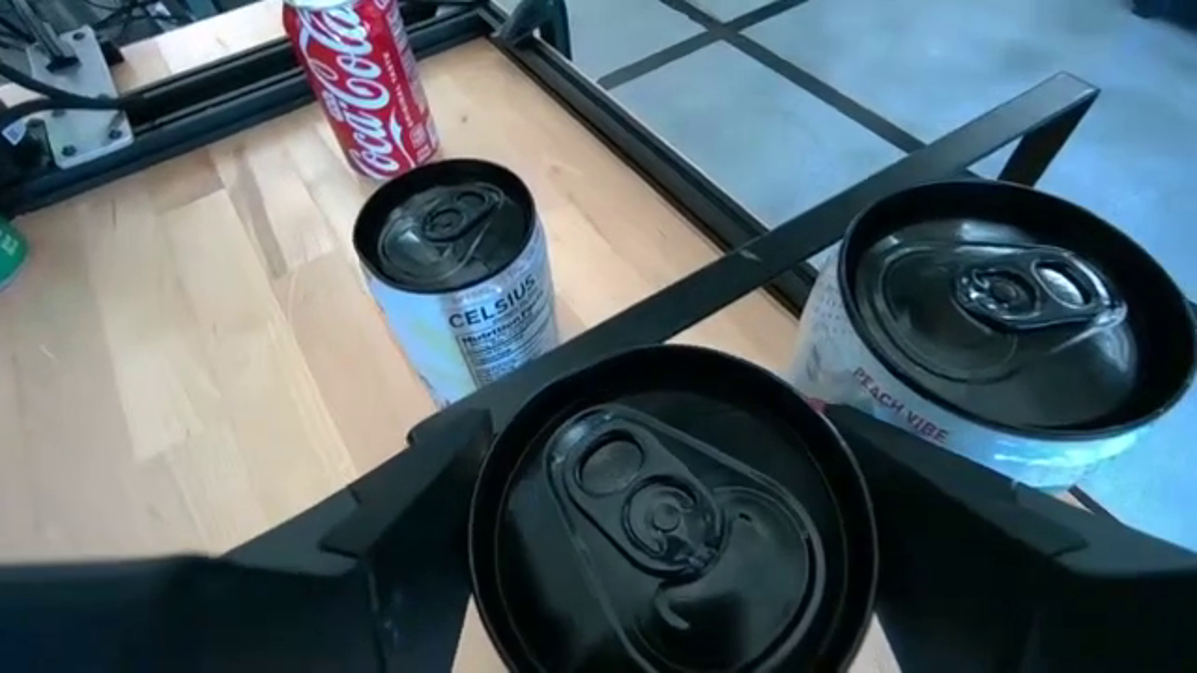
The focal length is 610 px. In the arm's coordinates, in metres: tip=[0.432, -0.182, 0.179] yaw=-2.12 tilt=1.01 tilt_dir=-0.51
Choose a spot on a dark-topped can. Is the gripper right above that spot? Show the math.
Dark-topped can: pixel (666, 515)
Going straight down, the gripper lands at: (658, 443)
Gap right in the image ≈ -0.001 m
Gap up in the image ≈ -0.020 m
Image right, in the arm's axes = (cos(yaw), sin(yaw)) = (cos(-2.12), sin(-2.12)) = (-0.522, -0.853)
Image up, in the arm's axes = (-sin(yaw), cos(yaw)) = (0.853, -0.522)
Move = gap right * image right + gap up * image up = -0.001 * (-0.522, -0.853) + (-0.020) * (0.853, -0.522) = (-0.017, 0.011) m
Target = tip + move = (0.432, -0.182) + (-0.017, 0.011) = (0.415, -0.171) m
Length of the move = sqrt((-0.017)^2 + 0.011^2) = 0.02025 m
Lined up (within 0.02 m)? 0.02025 >= 0.02, so no
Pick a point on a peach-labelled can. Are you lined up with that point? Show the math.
Peach-labelled can: pixel (982, 337)
Going straight down, the gripper lands at: (658, 443)
Gap right in the image ≈ 0.052 m
Gap up in the image ≈ 0.009 m
Image right, in the arm's axes = (cos(yaw), sin(yaw)) = (cos(-2.12), sin(-2.12)) = (-0.522, -0.853)
Image up, in the arm's axes = (-sin(yaw), cos(yaw)) = (0.853, -0.522)
Move = gap right * image right + gap up * image up = 0.052 * (-0.522, -0.853) + 0.009 * (0.853, -0.522) = (-0.019, -0.049) m
Target = tip + move = (0.432, -0.182) + (-0.019, -0.049) = (0.413, -0.231) m
Length of the move = sqrt((-0.019)^2 + (-0.049)^2) = 0.053 m
Lined up (within 0.02 m)? 0.053 >= 0.02, so no
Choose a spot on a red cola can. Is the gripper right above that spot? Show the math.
Red cola can: pixel (361, 75)
Going straight down, the gripper lands at: (658, 443)
Gap right in the image ≈ -0.158 m
Gap up in the image ≈ 0.288 m
Image right, in the arm's axes = (cos(yaw), sin(yaw)) = (cos(-2.12), sin(-2.12)) = (-0.522, -0.853)
Image up, in the arm's axes = (-sin(yaw), cos(yaw)) = (0.853, -0.522)
Move = gap right * image right + gap up * image up = -0.158 * (-0.522, -0.853) + 0.288 * (0.853, -0.522) = (0.328, -0.016) m
Target = tip + move = (0.432, -0.182) + (0.328, -0.016) = (0.760, -0.198) m
Length of the move = sqrt(0.328^2 + (-0.016)^2) = 0.328 m
Lined up (within 0.02 m)? 0.328 >= 0.02, so no
